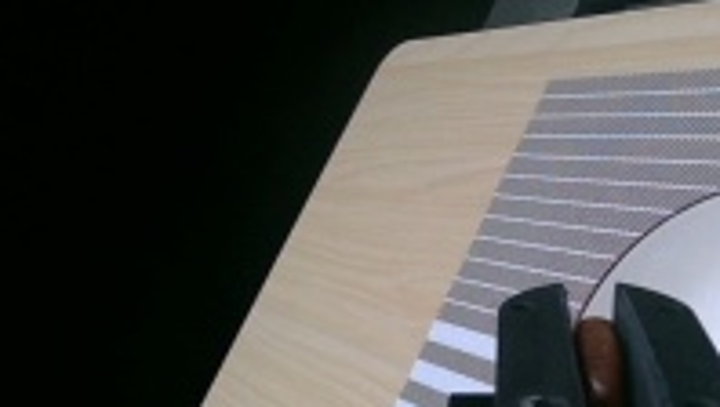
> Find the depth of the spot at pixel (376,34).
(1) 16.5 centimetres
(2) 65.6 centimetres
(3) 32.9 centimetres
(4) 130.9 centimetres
4
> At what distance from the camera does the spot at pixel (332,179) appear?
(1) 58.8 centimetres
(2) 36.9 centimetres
1
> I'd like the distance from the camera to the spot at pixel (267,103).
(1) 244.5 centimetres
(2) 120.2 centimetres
2
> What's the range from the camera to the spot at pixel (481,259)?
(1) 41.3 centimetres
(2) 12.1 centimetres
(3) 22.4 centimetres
1
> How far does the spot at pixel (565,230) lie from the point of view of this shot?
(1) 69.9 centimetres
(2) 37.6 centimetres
2
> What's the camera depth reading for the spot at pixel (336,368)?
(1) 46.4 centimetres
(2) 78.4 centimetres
1
